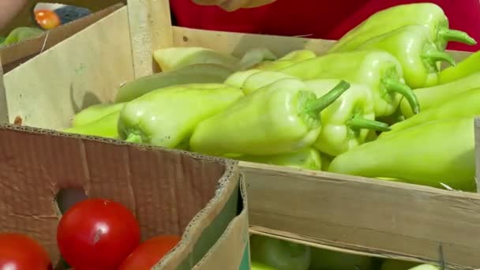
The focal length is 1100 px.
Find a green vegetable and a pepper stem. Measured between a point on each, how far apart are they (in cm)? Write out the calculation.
Green vegetable: at (266, 121), depth ≈ 92.0 cm
Pepper stem: at (326, 98), depth ≈ 90.1 cm
Gap in the image plane ≈ 5.2 cm
Depth gap = 92.0 − 90.1 = 1.9 cm
Total distance = √(gap in the image plane² + depth gap²) = √(5.2² + 1.9²) = 5.5 cm
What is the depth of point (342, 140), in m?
0.94
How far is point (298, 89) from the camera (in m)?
0.93
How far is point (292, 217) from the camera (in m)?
0.90
